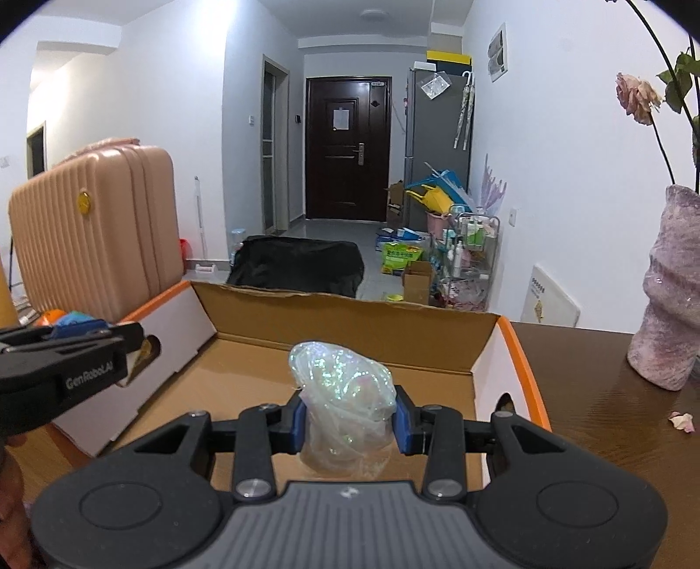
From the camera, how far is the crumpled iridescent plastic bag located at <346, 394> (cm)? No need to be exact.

It's 12 centimetres away.

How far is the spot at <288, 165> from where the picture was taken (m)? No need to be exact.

About 3.69 metres from the camera.

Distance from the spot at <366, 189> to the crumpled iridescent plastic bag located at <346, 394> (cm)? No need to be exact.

About 460 centimetres.

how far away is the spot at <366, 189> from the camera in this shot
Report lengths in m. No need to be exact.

Roughly 4.34 metres.

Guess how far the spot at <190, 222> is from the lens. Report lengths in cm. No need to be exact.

The spot at <190, 222> sits about 255 centimetres away.

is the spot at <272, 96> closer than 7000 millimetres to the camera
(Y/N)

Y.

